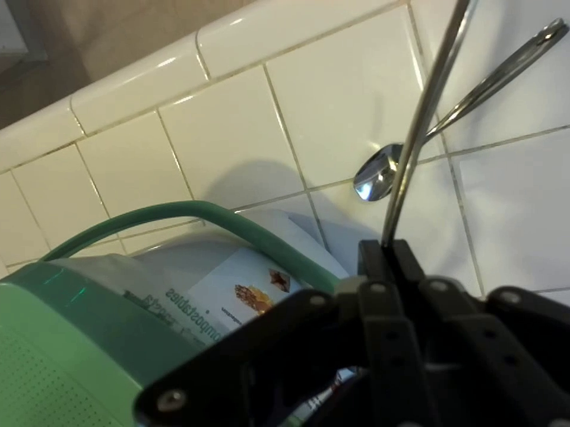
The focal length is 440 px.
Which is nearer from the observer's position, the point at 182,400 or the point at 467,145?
the point at 182,400

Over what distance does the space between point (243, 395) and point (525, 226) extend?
0.273 m

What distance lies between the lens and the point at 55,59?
1.768 meters

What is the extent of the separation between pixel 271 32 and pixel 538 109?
19.1 centimetres

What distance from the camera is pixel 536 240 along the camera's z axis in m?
0.296

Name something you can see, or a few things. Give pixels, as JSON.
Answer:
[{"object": "silver fork", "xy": [424, 112]}, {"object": "lid", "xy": [27, 356]}]

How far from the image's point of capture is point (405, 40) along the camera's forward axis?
287mm

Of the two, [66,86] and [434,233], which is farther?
[66,86]

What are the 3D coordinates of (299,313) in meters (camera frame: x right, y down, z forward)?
(0.004, 0.026, 0.114)

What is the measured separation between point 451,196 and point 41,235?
455 millimetres

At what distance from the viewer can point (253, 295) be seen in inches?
10.02

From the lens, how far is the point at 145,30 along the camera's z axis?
1.567 metres

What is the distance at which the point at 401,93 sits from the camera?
29.9cm

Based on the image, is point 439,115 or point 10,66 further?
point 10,66

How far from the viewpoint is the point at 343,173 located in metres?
0.338

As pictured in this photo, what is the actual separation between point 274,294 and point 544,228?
192mm

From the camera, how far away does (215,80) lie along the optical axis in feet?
1.171

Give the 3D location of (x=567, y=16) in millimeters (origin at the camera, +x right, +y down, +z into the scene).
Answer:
(165, -115, 246)
